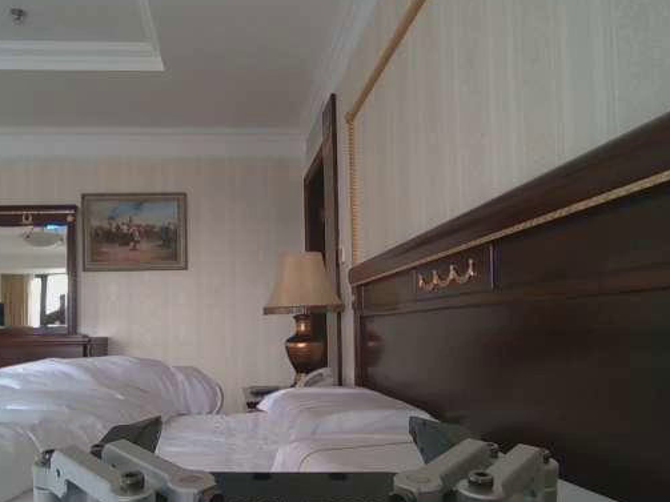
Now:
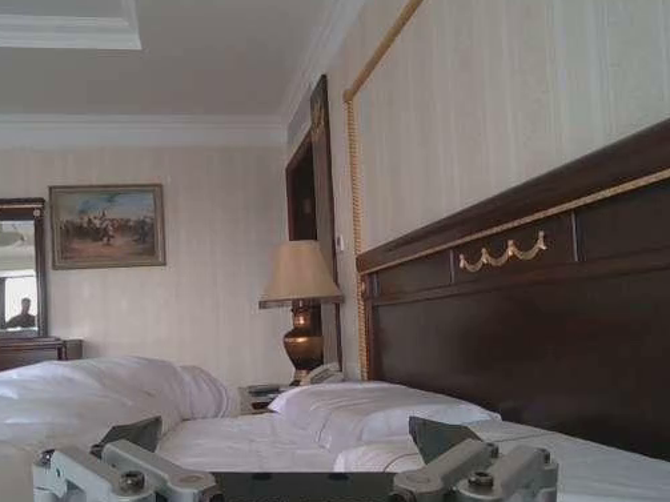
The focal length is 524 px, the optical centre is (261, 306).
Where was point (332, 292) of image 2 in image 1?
[332, 301]
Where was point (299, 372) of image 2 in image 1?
[298, 375]
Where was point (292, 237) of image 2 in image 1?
[307, 247]
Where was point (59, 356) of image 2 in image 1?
[83, 352]
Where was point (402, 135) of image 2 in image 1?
[388, 158]
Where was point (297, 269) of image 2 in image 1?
[299, 279]
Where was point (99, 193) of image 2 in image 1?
[127, 201]
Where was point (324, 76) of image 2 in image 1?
[333, 95]
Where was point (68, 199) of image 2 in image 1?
[99, 206]
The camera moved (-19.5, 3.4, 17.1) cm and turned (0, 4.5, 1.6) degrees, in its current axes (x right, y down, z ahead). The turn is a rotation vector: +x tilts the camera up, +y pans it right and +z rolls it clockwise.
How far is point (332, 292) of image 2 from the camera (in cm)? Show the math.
Same point in image 1: (332, 301)
Lens distortion: small
With the camera's turn undone = (332, 301) rotated by (0, -4.5, -1.6) degrees = (290, 300)
Disparity in x = 290 - 332 = -42 px
Pixels from centre = 290 - 261 = 29 px
Depth = (focal length * move right - pixels from centre * move ahead) / disparity = (524 * (-19.5) - 29 * 17.1) / (-42) = (-10218 - 495.9) / (-42) = -10713.9 / (-42) = 255.1 cm
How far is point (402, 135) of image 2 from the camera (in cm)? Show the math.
Same point in image 1: (388, 158)
Lens distortion: small
With the camera's turn undone = (388, 158) rotated by (0, -4.5, -1.6) degrees = (341, 157)
Disparity in x = 341 - 402 = -61 px
Pixels from centre = 341 - 261 = 80 px
Depth = (focal length * move right - pixels from centre * move ahead) / disparity = (524 * (-19.5) - 80 * 17.1) / (-61) = (-10218 - 1368) / (-61) = -11586 / (-61) = 189.9 cm
